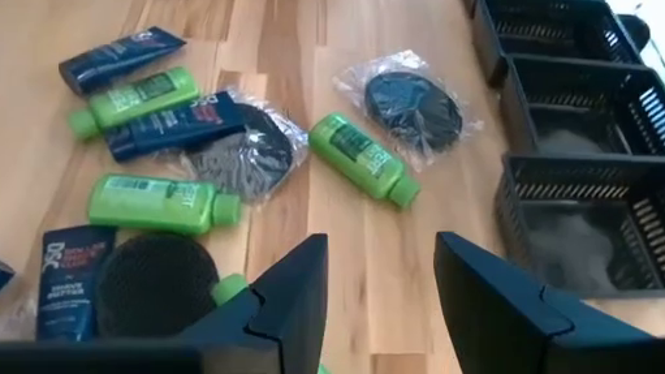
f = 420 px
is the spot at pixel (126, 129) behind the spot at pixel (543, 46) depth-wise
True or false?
False

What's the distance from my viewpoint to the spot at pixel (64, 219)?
11.9 inches

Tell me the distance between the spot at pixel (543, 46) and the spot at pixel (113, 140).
17.9 inches

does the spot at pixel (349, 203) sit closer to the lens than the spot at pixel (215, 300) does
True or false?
False

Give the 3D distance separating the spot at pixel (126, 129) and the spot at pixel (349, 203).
7.0 inches

